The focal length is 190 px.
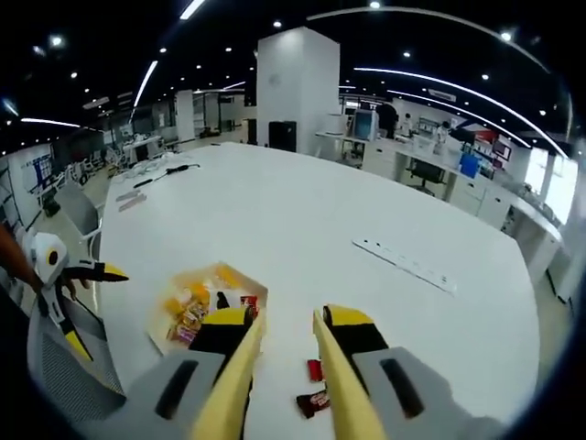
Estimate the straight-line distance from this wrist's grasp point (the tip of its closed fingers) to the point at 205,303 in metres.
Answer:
0.234

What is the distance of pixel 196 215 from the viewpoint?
554 millimetres

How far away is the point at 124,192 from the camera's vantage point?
72.8cm

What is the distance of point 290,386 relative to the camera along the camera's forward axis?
0.191 meters

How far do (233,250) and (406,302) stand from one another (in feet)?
1.269

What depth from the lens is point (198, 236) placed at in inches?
18.32

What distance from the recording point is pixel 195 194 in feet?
2.249

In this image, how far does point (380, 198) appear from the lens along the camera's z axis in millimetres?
691

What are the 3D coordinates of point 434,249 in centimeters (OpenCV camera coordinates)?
(40.7, 7.6, 42.9)

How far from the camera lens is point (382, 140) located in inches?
87.99

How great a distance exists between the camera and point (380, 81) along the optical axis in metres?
4.461

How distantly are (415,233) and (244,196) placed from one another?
0.577 metres

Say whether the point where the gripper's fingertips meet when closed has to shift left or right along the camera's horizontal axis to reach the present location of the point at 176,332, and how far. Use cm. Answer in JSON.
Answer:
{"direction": "left", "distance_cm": 18.3}

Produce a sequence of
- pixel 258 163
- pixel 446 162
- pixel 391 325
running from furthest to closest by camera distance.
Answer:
1. pixel 446 162
2. pixel 258 163
3. pixel 391 325

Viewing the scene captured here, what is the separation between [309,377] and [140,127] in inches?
271.54

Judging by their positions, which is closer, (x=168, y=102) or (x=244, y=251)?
(x=244, y=251)

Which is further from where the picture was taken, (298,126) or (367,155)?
(298,126)

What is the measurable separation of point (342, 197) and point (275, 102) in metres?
2.761

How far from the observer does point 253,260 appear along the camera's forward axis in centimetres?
40.3

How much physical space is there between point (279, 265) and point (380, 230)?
30.6 cm

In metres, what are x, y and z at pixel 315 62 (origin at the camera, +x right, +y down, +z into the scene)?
(0.400, -2.489, 2.228)

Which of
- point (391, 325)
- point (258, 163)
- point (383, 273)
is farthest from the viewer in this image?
point (258, 163)

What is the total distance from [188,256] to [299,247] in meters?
0.264

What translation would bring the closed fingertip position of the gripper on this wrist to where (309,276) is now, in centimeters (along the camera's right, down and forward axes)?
(2.7, 5.0, 24.2)

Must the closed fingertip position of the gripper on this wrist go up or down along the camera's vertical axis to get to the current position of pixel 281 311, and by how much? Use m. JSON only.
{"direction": "down", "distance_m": 0.094}

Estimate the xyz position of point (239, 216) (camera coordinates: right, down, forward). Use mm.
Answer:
(-147, -17, 553)

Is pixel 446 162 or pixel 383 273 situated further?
pixel 446 162
